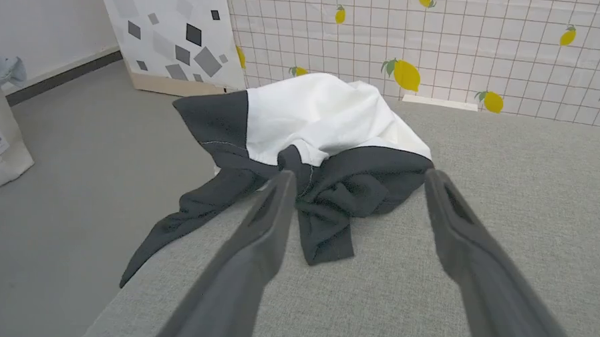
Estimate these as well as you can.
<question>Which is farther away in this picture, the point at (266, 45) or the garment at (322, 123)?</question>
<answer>The point at (266, 45)</answer>
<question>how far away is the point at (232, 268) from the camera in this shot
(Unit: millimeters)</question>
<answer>Approx. 78mm</answer>
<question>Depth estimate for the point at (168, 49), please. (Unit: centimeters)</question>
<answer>Approx. 124.8cm</answer>
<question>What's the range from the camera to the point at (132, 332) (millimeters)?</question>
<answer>Approx. 251mm</answer>
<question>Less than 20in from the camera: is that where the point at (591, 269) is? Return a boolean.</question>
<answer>True</answer>
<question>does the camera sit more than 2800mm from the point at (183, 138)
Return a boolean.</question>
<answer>False</answer>
